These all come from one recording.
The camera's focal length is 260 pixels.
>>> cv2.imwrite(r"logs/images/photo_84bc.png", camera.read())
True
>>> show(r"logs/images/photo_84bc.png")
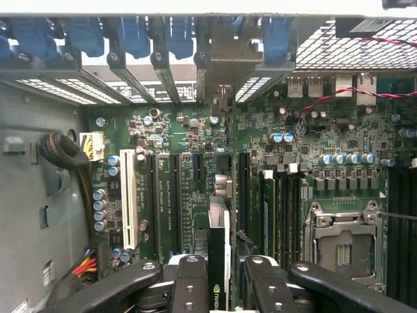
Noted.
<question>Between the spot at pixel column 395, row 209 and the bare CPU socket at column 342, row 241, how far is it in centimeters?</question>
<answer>6.0</answer>
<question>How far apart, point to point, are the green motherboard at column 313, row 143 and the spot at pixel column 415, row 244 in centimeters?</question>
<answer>14.2</answer>
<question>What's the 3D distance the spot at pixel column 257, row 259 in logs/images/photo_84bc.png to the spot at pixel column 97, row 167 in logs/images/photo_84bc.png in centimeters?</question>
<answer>17.1</answer>
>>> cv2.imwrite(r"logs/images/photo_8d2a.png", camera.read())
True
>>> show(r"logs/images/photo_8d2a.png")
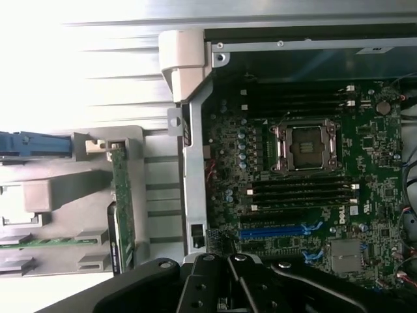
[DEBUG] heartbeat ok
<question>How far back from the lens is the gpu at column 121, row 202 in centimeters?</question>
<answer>30.6</answer>
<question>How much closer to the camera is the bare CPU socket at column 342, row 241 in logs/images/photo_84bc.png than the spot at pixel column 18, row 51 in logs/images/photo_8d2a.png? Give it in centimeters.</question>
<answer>12.8</answer>
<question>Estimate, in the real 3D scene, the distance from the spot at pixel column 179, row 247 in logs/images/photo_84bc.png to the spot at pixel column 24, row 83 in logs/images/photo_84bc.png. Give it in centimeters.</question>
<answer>17.0</answer>
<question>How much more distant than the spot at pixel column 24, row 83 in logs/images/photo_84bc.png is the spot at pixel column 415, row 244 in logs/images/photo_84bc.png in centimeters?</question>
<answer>10.8</answer>
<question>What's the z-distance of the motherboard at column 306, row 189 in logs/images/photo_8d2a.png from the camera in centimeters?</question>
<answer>36.1</answer>
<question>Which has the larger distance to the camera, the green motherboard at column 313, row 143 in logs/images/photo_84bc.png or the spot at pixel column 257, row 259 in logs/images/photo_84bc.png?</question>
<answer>green motherboard at column 313, row 143 in logs/images/photo_84bc.png</answer>
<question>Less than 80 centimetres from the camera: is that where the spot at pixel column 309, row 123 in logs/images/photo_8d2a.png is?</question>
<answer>yes</answer>
